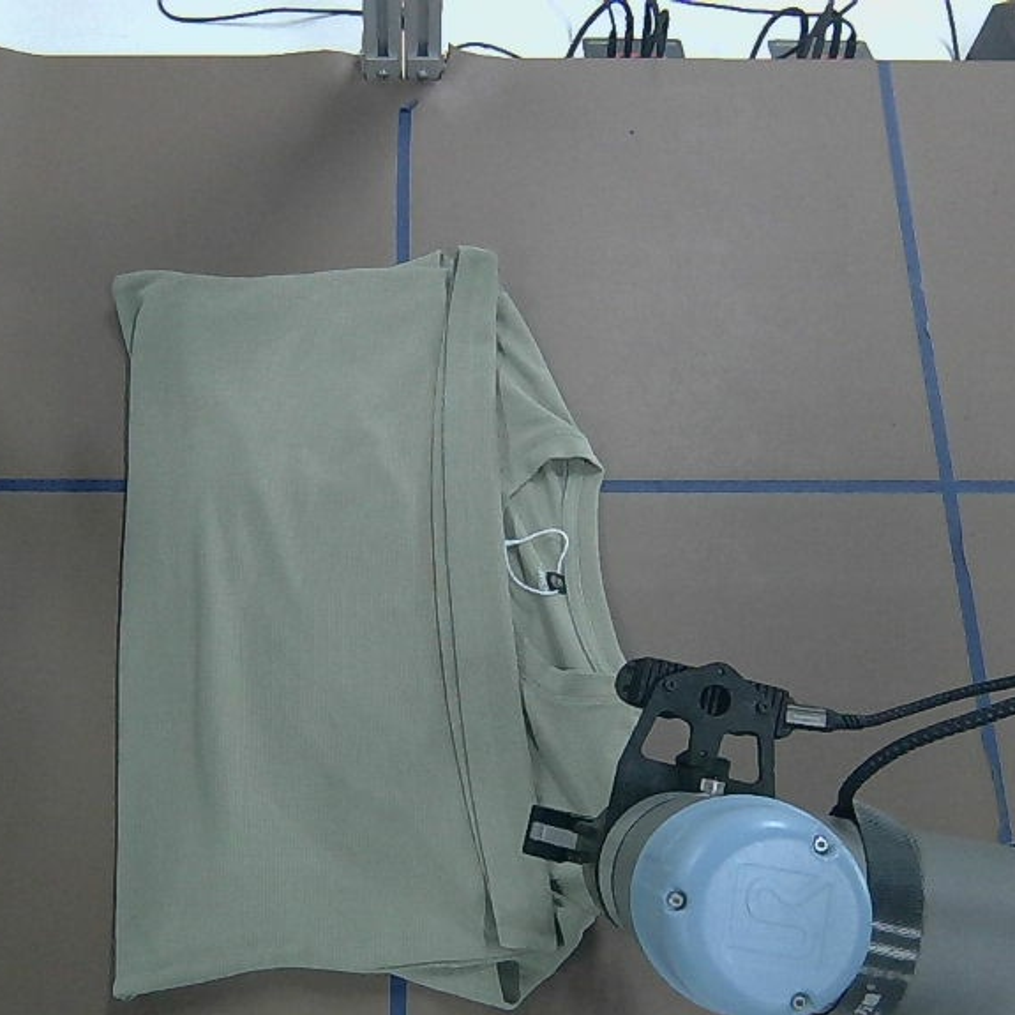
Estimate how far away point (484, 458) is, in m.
0.896
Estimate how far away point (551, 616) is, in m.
0.853
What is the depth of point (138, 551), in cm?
86.5
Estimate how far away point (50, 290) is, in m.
0.954
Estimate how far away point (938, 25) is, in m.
1.202
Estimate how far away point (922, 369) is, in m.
0.938
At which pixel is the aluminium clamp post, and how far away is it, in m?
(401, 37), 0.990 m
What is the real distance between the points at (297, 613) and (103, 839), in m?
0.197
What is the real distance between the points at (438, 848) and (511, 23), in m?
0.838
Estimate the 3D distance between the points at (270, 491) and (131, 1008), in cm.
36.2
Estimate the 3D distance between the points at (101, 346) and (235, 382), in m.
0.116
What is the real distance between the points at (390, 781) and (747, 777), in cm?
23.8
